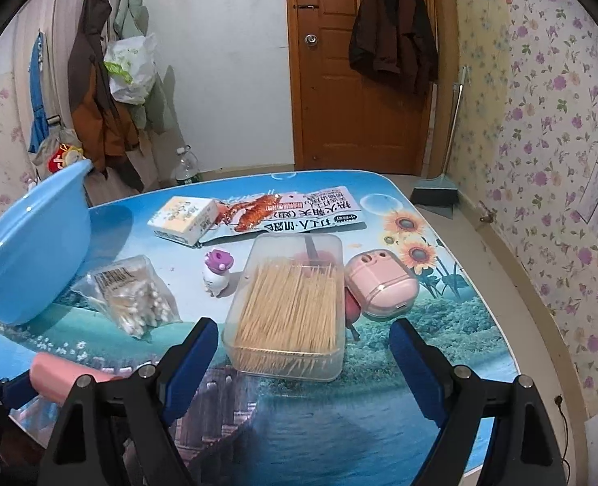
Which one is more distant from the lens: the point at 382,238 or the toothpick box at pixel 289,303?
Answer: The point at 382,238 is further away.
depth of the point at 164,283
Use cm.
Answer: 18.2 centimeters or so.
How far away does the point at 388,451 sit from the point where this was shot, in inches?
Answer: 3.3 inches.
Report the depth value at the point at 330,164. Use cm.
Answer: Approximately 159.4 centimeters.
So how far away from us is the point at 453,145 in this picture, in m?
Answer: I'd estimate 1.251 meters.
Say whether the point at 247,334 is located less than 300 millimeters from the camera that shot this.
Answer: Yes.
